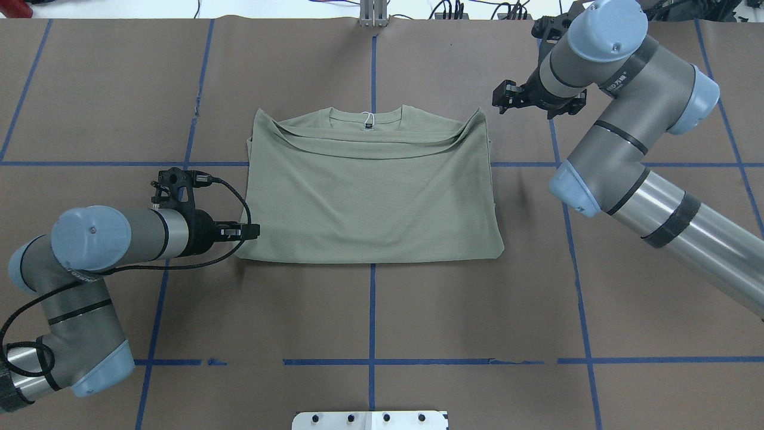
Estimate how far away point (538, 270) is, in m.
0.821
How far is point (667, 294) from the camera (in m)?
0.802
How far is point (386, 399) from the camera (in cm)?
73.5
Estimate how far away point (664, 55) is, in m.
0.497
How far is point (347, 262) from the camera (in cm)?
81.9
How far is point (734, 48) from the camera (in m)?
1.024
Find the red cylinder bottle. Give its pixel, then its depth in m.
(11, 9), 1.122 m
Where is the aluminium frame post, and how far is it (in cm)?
(373, 13), 99.1 cm
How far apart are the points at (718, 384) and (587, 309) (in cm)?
25.9
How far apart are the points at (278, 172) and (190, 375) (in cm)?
41.3
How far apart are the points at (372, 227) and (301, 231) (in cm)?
14.3
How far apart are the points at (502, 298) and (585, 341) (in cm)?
16.5
